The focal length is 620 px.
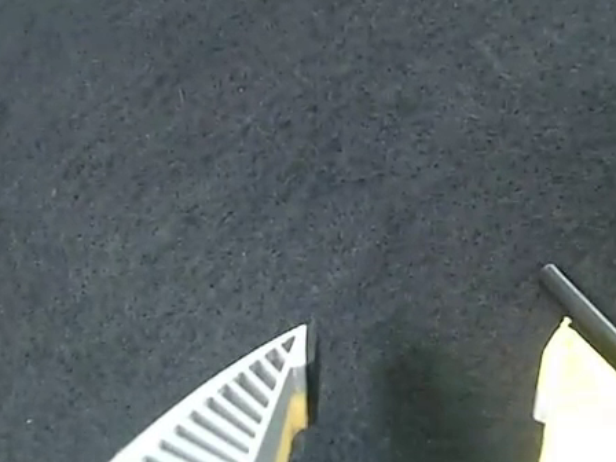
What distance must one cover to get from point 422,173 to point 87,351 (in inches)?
3.68

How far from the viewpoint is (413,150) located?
0.14 meters

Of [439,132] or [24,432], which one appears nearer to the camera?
[439,132]

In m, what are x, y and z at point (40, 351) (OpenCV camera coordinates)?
(-0.068, 0.031, 0.163)

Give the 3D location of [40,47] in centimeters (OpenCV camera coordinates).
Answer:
(-7.2, -4.9, 17.5)

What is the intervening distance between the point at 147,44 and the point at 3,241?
0.06 meters

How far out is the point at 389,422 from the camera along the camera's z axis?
0.13 metres

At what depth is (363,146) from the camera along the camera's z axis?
0.14 metres

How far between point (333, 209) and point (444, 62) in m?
0.04

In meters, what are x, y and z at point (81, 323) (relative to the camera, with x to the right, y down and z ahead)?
(-0.057, 0.023, 0.161)

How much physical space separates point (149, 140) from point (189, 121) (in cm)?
1.2

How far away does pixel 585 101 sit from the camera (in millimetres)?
129

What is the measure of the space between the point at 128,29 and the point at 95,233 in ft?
0.17

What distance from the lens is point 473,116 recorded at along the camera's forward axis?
13.6cm

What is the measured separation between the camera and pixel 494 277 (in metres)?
0.13

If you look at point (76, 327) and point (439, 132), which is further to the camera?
point (76, 327)

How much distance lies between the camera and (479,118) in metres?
0.14

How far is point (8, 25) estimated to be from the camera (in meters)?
0.18

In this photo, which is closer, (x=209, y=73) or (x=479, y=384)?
(x=479, y=384)

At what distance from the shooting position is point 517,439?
0.411ft
